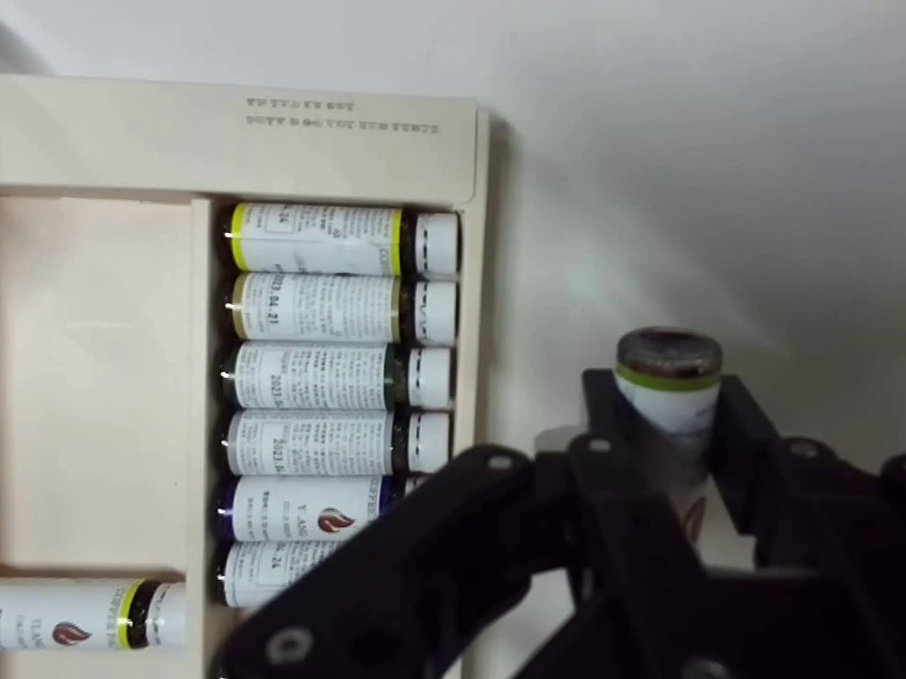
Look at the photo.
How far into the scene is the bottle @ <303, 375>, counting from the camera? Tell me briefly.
The distance from the camera to the bottle @ <303, 375> is 24.0 centimetres.

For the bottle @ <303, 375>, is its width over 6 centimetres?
no

